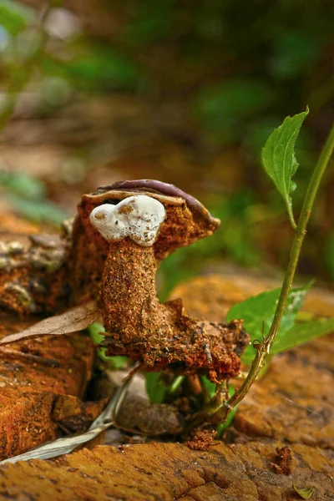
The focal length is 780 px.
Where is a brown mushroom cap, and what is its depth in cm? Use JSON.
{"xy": [176, 208], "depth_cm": 31.8}
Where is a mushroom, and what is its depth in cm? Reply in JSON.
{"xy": [134, 280], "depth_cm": 31.6}
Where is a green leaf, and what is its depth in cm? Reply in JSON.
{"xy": [283, 158], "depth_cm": 30.3}
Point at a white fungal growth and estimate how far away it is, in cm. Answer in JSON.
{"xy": [130, 220], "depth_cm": 30.7}
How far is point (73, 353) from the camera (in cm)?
36.2
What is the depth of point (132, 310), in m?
0.314
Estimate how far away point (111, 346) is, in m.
0.316
